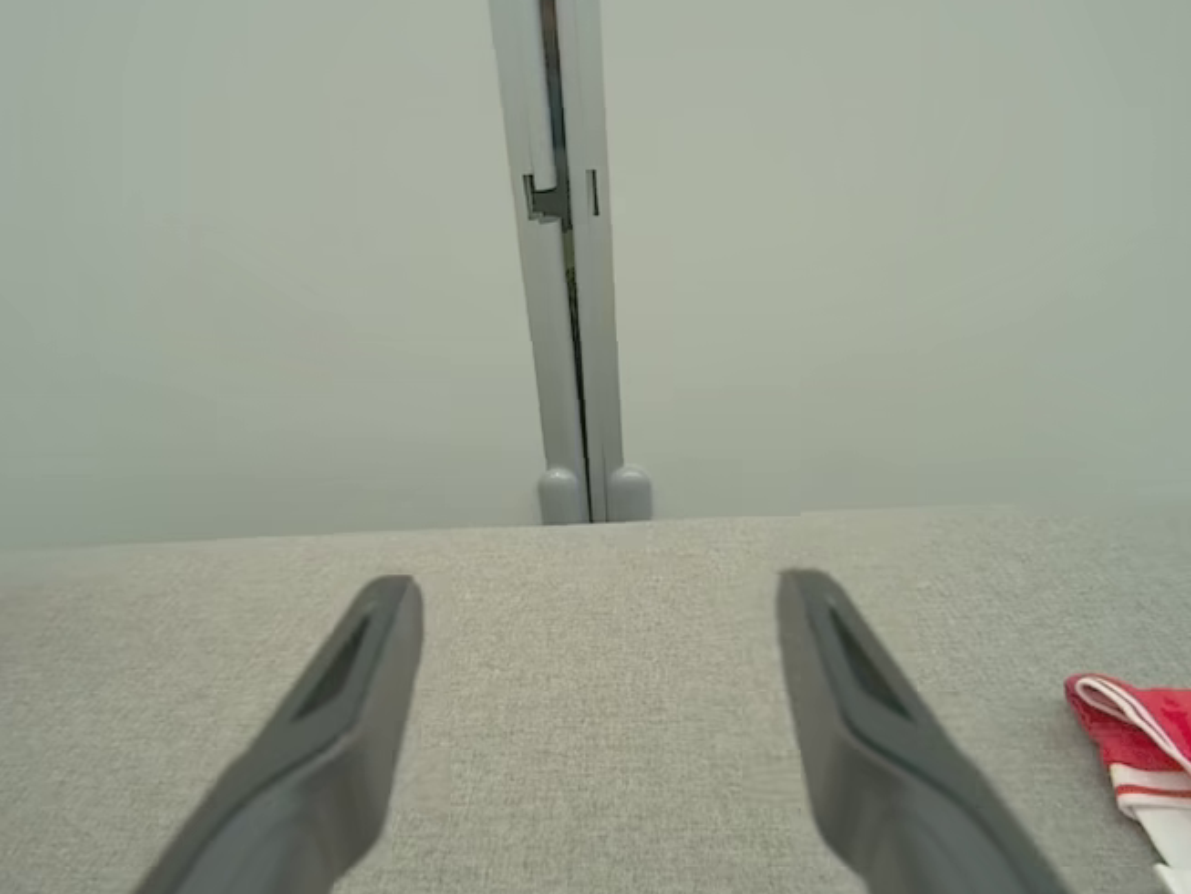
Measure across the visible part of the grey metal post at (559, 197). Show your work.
True span ≈ 7.7 cm
Opposite edges: (516, 202), (610, 192)
Span in the image = √((610 - 516)² + (202 - 192)²) = 95 px
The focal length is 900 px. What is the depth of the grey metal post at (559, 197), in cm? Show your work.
Depth = focal length × true span / span in the image = 900 × 7.7 / 95 = 72.9 cm
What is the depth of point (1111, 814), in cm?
29.1
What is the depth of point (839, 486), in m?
0.82
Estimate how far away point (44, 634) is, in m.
0.44
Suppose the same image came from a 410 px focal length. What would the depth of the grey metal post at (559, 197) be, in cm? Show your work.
Depth = focal length × true span / span in the image = 410 × 7.7 / 95 = 33.2 cm
